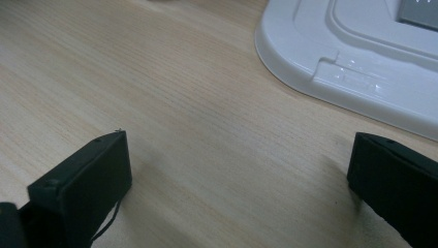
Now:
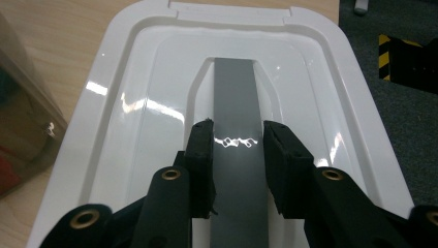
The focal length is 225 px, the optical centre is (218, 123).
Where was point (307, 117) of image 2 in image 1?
out of view
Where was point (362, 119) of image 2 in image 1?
out of view
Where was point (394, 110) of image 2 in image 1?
out of view
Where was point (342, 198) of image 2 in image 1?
on the gripper
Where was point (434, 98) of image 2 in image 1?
out of view
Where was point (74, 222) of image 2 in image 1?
on the gripper
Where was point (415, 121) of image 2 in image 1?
out of view
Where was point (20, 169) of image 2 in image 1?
out of view
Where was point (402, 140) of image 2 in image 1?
out of view
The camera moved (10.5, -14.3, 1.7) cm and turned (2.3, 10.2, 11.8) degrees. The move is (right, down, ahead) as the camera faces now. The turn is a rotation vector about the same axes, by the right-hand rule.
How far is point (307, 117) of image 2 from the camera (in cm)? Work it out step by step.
Same point in image 1: out of view, so can't triangulate
Depth ≈ 17.7 cm
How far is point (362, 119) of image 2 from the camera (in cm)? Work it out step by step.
Same point in image 1: out of view, so can't triangulate
Depth ≈ 16.3 cm
